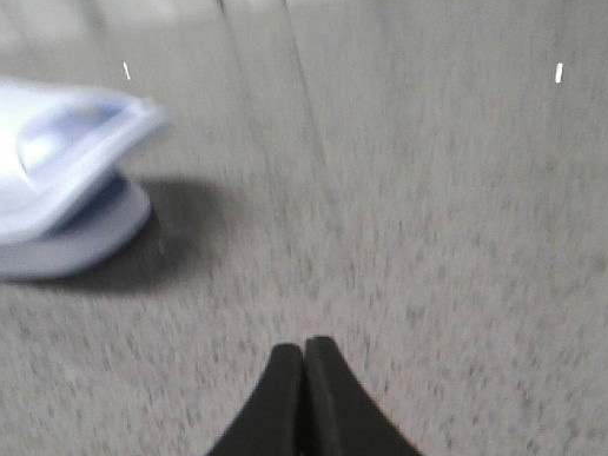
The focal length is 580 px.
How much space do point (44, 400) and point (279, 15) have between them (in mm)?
431

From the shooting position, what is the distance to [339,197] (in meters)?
0.316

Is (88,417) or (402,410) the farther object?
(88,417)

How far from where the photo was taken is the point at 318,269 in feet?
0.898

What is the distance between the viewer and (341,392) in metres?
0.091

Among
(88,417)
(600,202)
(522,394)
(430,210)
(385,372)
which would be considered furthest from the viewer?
(430,210)

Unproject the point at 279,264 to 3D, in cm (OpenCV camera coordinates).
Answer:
(-1.2, 1.8, 28.4)

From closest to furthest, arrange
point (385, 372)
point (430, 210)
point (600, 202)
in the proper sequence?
point (385, 372), point (600, 202), point (430, 210)

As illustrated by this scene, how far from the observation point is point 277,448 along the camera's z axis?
0.077 m

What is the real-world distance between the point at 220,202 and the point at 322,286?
0.106 metres

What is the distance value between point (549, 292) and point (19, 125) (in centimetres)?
24.1

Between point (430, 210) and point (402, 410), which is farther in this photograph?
point (430, 210)

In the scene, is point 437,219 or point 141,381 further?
point 437,219

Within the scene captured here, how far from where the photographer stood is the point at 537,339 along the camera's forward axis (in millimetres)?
213

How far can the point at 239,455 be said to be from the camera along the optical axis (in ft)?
0.246

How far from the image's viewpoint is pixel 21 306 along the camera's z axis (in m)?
0.312

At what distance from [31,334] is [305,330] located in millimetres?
145

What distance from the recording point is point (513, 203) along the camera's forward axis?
27.5 centimetres

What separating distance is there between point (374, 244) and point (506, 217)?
0.204ft

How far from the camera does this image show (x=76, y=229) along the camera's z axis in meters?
0.303

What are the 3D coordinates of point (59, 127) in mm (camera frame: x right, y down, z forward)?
(-115, -47, 273)

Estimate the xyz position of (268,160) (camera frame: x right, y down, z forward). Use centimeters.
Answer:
(-2.3, -4.3, 36.6)

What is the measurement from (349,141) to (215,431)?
0.658 ft
